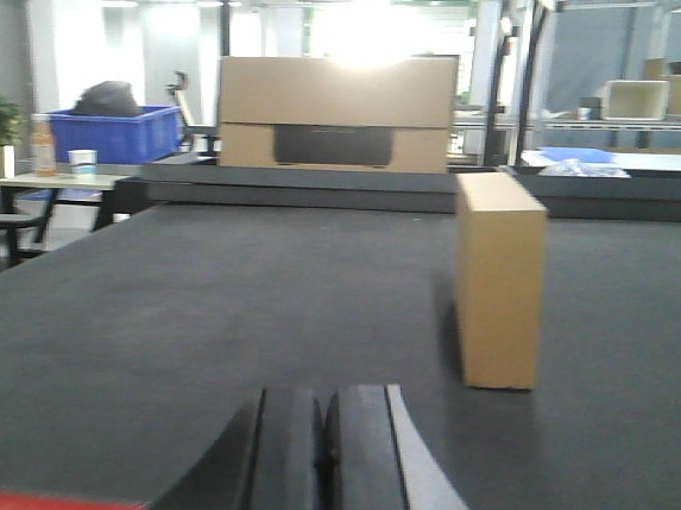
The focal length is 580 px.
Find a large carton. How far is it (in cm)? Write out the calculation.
Pixel: (294, 111)
Opposite edges: (220, 115), (452, 115)
Apparent size = 452 - 220 = 232 px
Real size ≈ 46.0 cm
Distance from the camera = focal length * real size / apparent size = 580 * 46.0 / 232 = 115.0 cm
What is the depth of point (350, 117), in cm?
114.9
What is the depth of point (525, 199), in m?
0.471
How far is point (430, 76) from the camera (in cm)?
111.2
